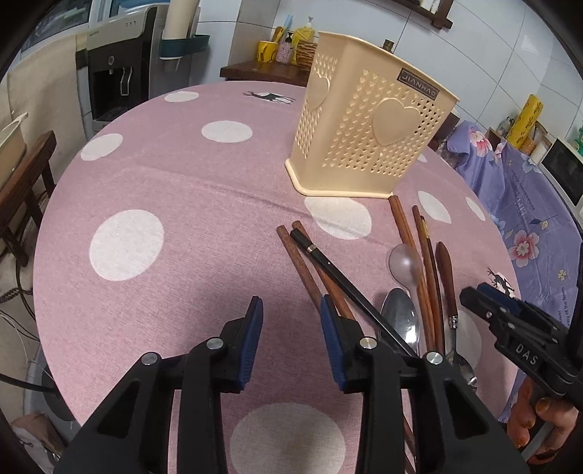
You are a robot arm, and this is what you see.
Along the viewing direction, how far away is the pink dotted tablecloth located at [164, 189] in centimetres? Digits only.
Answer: 17.9
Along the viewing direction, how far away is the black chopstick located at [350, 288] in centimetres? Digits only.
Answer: 15.3
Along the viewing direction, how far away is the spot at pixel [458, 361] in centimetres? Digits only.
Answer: 14.1
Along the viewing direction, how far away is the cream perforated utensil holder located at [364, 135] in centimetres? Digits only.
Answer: 17.2
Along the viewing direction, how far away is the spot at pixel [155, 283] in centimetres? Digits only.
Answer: 13.0
